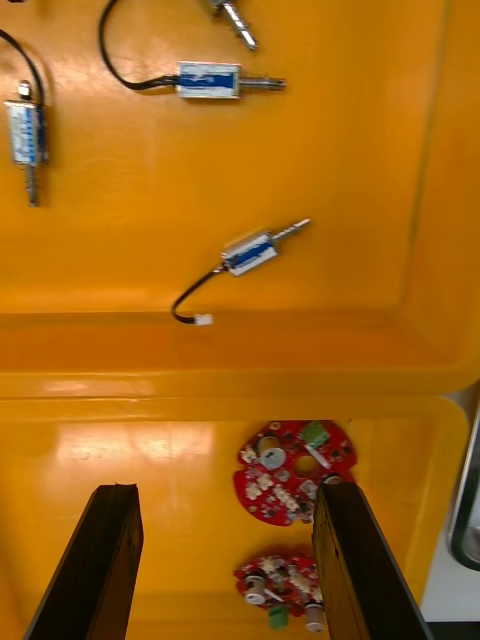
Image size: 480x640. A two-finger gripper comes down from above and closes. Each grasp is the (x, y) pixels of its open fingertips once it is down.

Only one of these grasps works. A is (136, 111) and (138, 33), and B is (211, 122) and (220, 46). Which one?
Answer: B

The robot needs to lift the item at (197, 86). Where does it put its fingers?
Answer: [[209, 45], [209, 122]]

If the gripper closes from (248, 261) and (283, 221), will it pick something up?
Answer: No

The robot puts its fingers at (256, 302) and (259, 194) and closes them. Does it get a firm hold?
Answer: No

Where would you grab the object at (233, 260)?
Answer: [[242, 218], [271, 274]]

